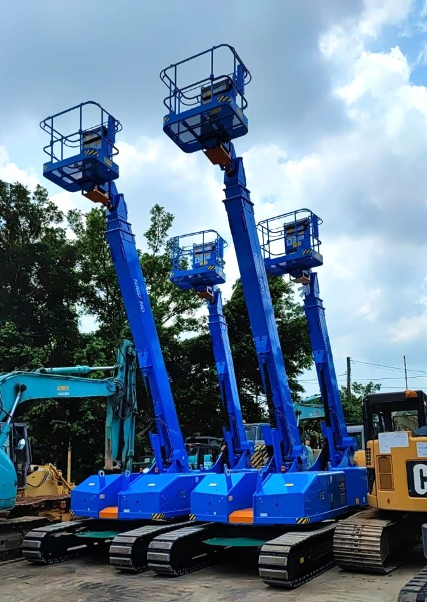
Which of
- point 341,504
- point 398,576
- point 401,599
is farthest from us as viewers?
point 341,504

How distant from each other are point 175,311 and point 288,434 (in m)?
20.2

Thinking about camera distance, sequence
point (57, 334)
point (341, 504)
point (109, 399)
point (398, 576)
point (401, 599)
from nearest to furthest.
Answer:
1. point (401, 599)
2. point (398, 576)
3. point (341, 504)
4. point (109, 399)
5. point (57, 334)

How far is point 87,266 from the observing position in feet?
96.6

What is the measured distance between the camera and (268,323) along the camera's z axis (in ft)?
36.0

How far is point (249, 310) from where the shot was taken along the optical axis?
11.1 metres

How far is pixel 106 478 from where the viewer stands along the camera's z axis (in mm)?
11422

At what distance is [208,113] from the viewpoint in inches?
416

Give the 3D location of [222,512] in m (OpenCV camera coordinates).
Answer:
(0.14, 3.40, 9.53)

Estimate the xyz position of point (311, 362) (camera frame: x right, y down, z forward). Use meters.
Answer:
(4.84, 3.05, 29.28)

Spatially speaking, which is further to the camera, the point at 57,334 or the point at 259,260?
the point at 57,334

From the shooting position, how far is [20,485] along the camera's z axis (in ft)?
42.9

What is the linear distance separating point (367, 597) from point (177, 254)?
10372 mm

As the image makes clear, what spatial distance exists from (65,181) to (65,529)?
6.93m

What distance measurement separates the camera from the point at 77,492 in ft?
37.2

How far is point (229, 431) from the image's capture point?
46.4 feet

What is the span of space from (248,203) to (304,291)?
4118mm

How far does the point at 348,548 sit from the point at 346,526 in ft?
1.12

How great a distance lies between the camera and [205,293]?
51.5 ft

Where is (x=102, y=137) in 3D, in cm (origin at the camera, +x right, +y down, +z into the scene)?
(-227, -337, 1219)

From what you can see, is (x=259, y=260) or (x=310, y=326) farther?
(x=310, y=326)

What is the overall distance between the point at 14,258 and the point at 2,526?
17671 millimetres

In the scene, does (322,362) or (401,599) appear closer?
(401,599)
